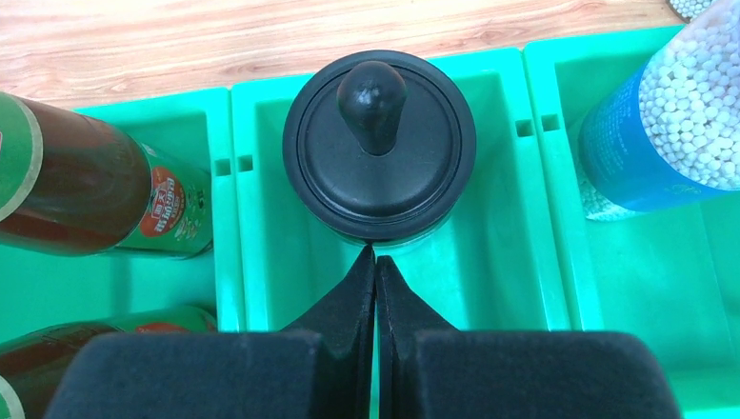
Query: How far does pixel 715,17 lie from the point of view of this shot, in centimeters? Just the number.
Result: 11.4
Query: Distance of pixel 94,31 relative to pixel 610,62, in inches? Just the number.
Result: 11.9
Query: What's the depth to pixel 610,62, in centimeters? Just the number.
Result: 16.3
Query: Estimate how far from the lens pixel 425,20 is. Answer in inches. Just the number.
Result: 9.9
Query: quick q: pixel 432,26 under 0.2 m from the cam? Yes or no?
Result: no
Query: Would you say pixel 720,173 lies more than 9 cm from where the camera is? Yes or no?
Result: yes
